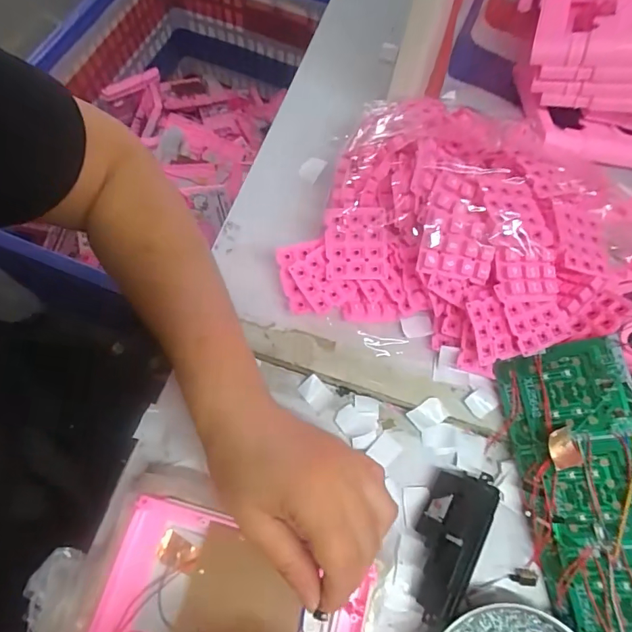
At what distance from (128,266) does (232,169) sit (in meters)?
0.607

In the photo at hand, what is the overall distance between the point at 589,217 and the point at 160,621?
46.2 centimetres

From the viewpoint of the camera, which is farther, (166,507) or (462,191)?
(462,191)

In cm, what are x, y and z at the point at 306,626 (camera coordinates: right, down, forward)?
(-0.6, 20.1, 29.2)

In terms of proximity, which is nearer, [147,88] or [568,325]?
[568,325]

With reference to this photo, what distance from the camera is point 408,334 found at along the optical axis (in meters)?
0.386

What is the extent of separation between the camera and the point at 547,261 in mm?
356

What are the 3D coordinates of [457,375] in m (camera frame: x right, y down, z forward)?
(0.119, 0.050, 0.377)

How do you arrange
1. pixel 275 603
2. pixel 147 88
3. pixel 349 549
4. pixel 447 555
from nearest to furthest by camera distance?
pixel 349 549
pixel 275 603
pixel 447 555
pixel 147 88

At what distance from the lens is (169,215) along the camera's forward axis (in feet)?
1.066

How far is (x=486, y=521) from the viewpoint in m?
0.328

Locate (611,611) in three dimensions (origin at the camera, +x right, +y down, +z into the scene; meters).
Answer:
(0.202, 0.201, 0.310)

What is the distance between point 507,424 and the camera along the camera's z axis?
363 mm

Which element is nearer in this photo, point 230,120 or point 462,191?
point 462,191

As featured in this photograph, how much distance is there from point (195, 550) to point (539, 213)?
35.1 cm

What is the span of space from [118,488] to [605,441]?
36.2 cm

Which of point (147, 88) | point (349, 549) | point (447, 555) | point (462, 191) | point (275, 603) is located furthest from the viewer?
point (147, 88)

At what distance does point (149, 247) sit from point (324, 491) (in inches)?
7.55

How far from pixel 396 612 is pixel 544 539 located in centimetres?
12.2

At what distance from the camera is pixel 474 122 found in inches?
15.73

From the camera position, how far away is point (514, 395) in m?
0.359

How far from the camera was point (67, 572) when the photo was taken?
11.71 inches

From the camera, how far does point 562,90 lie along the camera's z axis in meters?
0.420
